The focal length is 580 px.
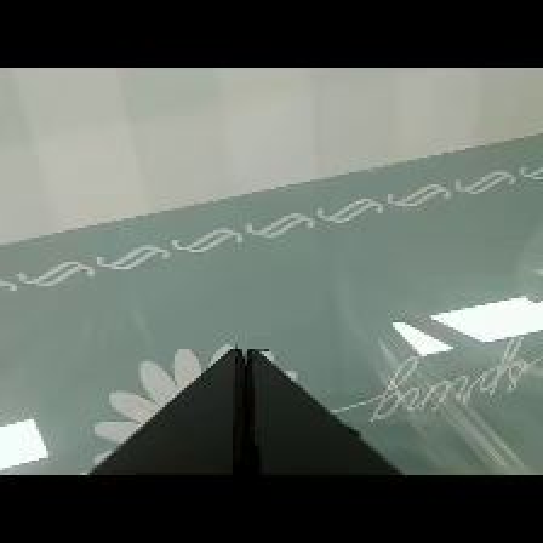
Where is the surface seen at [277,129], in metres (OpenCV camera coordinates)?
(0.011, -0.068, 0.261)

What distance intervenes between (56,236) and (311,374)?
149 millimetres

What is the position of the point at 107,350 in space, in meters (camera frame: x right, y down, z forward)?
(-0.071, 0.034, 0.284)

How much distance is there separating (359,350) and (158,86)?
17.0 cm

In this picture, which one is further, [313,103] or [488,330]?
[488,330]

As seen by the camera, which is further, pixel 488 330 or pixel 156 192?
pixel 488 330

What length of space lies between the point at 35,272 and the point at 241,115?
116 millimetres

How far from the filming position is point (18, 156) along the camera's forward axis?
0.24 meters

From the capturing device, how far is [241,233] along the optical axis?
27.6 centimetres

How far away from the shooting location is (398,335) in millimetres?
318

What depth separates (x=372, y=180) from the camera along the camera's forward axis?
0.920 ft

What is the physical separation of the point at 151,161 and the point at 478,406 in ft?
0.79

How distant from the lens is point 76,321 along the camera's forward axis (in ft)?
0.90

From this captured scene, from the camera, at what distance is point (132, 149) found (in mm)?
250

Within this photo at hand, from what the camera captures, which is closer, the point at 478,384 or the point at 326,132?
the point at 326,132

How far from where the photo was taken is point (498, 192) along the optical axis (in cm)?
29.7

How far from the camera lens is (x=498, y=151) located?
0.29m

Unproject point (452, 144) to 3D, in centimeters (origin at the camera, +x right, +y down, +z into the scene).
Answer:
(9.6, -6.6, 28.2)

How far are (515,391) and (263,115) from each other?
229 mm

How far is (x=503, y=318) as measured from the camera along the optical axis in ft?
1.08

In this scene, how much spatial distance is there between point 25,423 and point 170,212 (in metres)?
0.13
